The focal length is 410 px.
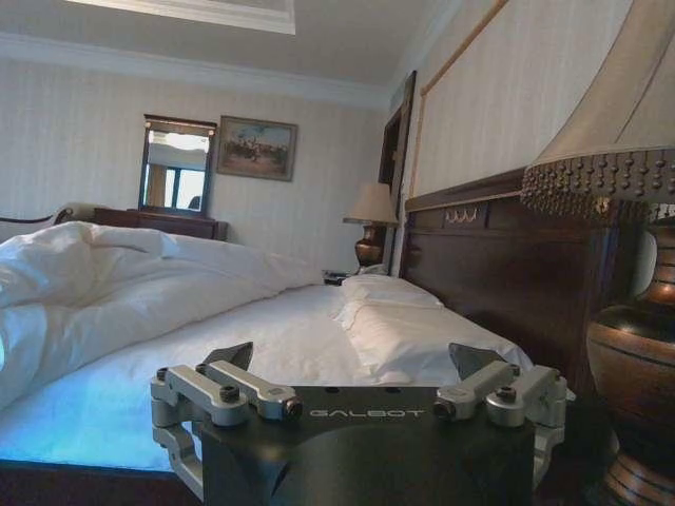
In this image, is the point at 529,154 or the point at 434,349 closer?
the point at 434,349

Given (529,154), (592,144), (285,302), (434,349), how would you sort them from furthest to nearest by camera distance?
(285,302) > (529,154) > (434,349) > (592,144)

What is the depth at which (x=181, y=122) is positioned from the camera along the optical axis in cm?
419.3

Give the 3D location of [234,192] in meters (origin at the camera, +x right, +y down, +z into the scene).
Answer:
(-1.032, -0.668, 4.329)

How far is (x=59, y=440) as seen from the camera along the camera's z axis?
836 millimetres

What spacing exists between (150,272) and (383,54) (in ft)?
10.101

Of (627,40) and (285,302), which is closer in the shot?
(627,40)

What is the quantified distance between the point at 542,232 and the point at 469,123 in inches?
36.95

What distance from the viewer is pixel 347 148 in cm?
436.7

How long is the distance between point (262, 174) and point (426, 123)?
210.1cm

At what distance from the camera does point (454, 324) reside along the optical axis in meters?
1.228

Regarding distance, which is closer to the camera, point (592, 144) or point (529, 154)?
point (592, 144)

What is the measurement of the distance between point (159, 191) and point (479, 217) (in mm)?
3603

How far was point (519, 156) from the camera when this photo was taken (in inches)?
55.30

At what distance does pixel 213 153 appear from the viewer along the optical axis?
428.0 centimetres

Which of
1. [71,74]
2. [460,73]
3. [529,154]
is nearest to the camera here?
[529,154]

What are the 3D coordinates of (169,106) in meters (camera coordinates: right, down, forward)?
(-1.686, -1.537, 4.225)

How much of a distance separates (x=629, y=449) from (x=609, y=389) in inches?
3.49

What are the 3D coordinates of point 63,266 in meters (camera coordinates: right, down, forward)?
(-0.599, 0.023, 0.910)

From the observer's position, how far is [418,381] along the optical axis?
96.8 centimetres

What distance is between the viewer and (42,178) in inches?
165.46

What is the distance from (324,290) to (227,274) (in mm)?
891

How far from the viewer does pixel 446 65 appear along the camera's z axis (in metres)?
2.401
